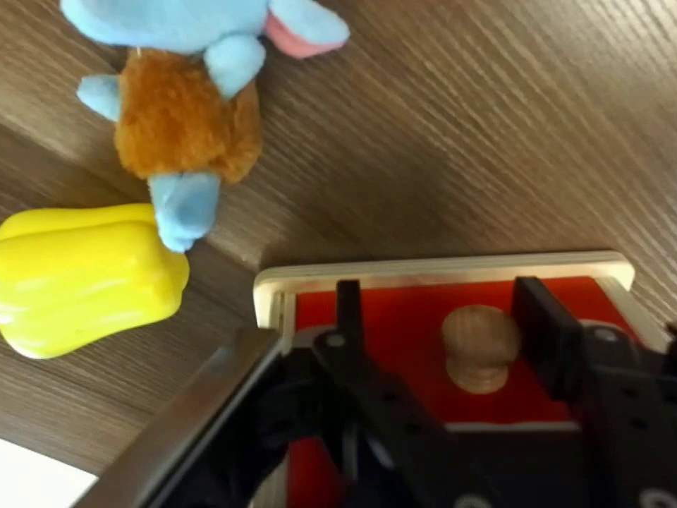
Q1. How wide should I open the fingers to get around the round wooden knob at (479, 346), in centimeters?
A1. roughly 2.2 centimeters

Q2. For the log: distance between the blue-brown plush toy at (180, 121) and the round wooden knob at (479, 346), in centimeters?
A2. roughly 10.6 centimeters

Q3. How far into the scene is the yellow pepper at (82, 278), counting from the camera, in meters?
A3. roughly 0.162 meters

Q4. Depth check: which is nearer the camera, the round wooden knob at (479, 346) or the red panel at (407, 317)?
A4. the round wooden knob

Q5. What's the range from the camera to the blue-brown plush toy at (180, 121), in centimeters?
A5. roughly 13.8 centimeters

